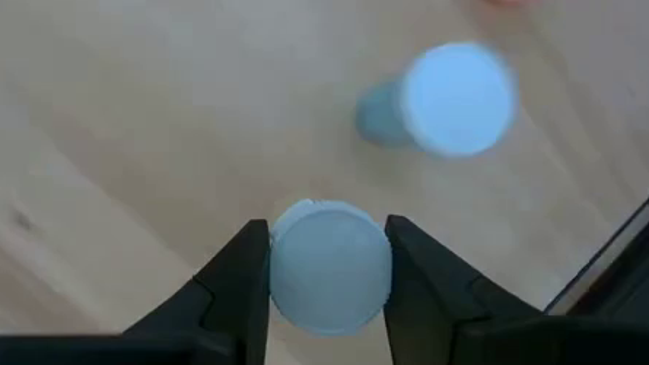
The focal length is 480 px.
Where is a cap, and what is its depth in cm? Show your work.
Pixel: (331, 251)
Edge pixels: (331, 202), (331, 335)
Span in the image = 335 − 202 = 133 px
Actual span ≈ 2.6 cm
Distance = focal length × actual span / span in the image = 480 × 2.6 / 133 = 9.4 cm
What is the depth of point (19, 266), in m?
0.312
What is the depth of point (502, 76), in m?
0.107
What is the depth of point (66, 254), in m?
0.313
